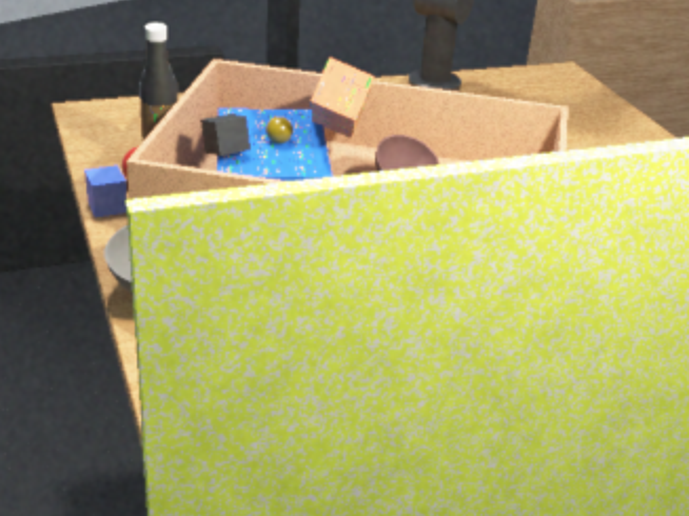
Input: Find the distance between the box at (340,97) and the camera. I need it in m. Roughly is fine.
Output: Approximately 1.5 m
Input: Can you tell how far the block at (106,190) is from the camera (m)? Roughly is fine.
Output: Approximately 1.5 m
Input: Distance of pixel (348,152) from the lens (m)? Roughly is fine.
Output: Approximately 1.7 m
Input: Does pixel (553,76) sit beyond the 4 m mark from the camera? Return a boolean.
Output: False
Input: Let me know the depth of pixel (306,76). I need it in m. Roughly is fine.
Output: Approximately 1.7 m
